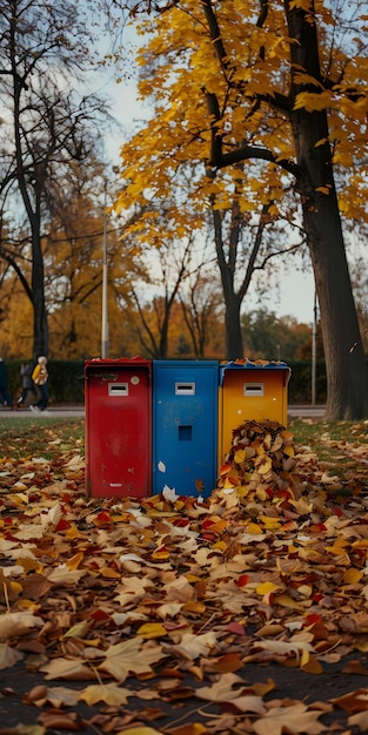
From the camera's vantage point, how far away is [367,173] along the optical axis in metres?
14.3

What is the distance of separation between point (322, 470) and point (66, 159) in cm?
2076

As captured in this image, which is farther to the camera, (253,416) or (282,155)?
(282,155)

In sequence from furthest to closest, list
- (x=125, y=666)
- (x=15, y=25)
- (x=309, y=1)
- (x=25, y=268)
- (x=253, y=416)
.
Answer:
(x=25, y=268)
(x=15, y=25)
(x=309, y=1)
(x=253, y=416)
(x=125, y=666)

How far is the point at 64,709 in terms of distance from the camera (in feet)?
10.2

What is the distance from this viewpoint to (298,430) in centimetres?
1326

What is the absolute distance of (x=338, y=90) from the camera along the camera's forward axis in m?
13.8

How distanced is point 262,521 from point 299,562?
126cm

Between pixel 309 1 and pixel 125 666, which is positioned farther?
pixel 309 1

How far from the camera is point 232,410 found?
7188 mm

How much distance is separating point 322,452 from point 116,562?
18.1 ft

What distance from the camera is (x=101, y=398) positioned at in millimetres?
7203

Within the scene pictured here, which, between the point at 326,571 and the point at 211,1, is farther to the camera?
the point at 211,1

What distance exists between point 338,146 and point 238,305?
47.6 ft

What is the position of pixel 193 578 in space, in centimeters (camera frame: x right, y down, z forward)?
(5, 112, 471)

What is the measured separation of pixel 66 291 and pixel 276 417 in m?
38.5

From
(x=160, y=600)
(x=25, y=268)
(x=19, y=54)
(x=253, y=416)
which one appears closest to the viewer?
(x=160, y=600)

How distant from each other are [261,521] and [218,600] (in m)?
1.89

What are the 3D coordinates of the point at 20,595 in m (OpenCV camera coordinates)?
(-0.81, 1.13, 4.38)

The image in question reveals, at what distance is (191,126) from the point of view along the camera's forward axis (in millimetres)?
14352

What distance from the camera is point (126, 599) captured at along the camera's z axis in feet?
14.1

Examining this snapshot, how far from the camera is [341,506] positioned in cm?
698

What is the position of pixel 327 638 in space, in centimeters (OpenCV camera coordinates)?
(63, 118, 387)
